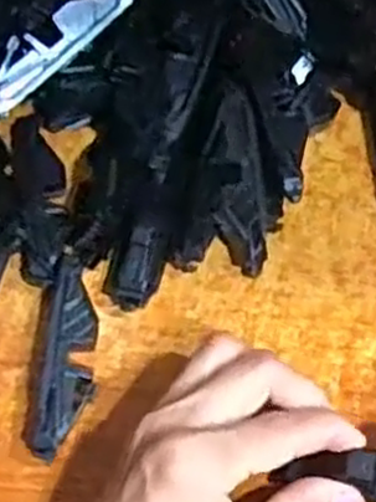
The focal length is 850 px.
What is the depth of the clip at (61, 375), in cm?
33.8
